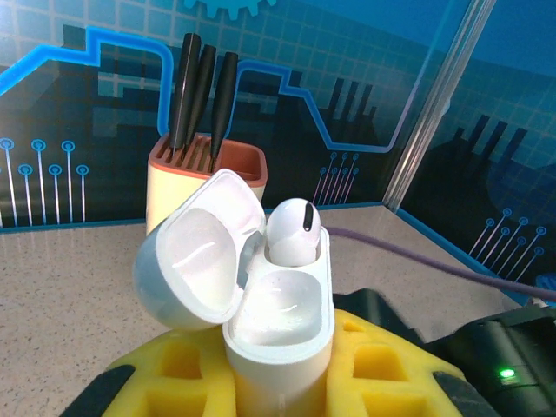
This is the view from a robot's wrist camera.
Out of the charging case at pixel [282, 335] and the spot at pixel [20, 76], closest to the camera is the charging case at pixel [282, 335].
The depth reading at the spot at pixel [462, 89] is 81.3 centimeters.
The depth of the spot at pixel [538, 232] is 69.8 centimeters.
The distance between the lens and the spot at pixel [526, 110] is 70.4 centimeters.
